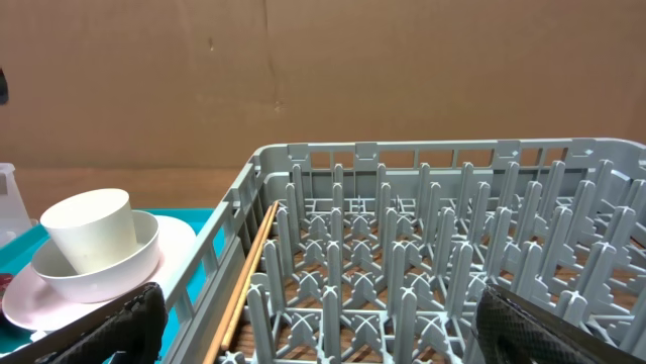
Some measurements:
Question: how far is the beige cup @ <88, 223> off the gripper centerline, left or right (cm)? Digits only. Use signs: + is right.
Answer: -22.0

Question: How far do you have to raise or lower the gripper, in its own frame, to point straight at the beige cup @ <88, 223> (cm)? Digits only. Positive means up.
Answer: -9.3

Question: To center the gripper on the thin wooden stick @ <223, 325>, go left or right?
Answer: left

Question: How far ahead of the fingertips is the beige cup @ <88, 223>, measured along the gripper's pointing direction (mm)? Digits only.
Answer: 188

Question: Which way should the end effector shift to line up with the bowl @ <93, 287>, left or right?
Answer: left

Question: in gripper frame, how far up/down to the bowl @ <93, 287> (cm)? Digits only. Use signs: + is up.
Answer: -15.2

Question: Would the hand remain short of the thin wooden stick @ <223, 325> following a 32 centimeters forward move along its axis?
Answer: no

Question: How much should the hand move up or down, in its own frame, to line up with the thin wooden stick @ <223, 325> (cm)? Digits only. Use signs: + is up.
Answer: -15.4

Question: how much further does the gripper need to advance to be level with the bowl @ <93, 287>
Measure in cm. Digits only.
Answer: 16.8

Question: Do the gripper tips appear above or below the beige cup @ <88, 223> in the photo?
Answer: below

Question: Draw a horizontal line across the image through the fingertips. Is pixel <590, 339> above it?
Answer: no

